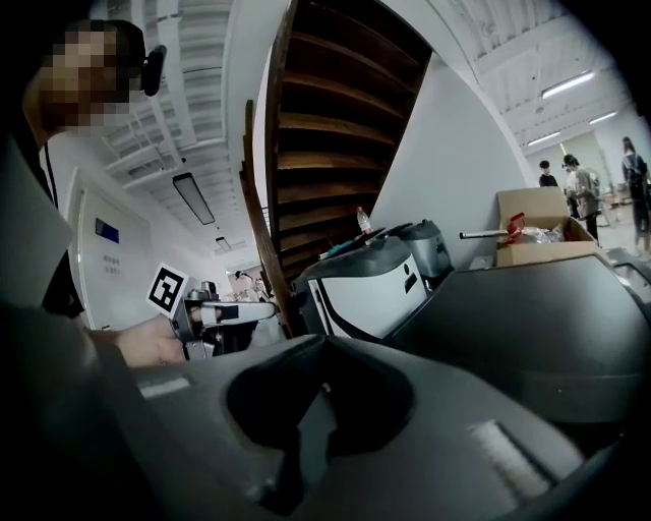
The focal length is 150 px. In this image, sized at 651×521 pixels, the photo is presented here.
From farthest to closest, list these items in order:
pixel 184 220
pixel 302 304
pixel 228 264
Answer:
pixel 228 264 → pixel 184 220 → pixel 302 304

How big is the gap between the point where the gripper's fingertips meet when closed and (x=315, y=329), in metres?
0.85

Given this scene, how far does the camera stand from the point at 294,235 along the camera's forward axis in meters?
1.70

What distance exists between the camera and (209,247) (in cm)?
382.7

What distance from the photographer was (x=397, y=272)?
61.3 cm

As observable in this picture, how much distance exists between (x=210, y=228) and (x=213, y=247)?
139.9cm

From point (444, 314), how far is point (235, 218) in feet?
12.32

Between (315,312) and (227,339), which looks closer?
(227,339)

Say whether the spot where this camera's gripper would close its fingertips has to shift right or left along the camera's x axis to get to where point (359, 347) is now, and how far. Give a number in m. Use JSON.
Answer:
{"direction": "right", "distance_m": 0.029}

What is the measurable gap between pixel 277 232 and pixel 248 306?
4.204 feet

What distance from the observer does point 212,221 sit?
2115 millimetres

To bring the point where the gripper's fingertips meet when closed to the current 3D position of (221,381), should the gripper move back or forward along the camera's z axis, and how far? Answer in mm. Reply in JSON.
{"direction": "back", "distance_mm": 63}

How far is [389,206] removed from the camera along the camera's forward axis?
1.71m

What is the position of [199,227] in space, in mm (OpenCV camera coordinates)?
(-2704, -697, 2719)

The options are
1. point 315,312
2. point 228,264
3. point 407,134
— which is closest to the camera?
point 315,312

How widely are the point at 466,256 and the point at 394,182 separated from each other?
109.4 cm

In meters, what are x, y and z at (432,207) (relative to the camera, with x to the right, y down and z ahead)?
(1.074, -0.530, 1.315)

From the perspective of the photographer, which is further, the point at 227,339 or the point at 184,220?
the point at 184,220

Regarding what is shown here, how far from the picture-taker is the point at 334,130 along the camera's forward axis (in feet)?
3.08

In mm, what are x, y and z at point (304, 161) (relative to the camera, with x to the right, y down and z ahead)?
(-164, -763, 1063)

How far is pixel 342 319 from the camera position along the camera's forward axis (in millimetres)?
667

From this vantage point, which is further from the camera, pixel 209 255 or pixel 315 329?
pixel 209 255

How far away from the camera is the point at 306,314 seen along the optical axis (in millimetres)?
916

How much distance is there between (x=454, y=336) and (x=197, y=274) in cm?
371.3

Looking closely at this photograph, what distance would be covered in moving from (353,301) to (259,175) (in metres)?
1.47

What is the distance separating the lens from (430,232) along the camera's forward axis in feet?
3.49

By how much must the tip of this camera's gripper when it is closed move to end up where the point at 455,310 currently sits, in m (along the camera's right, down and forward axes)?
(0.357, 0.085, 0.225)
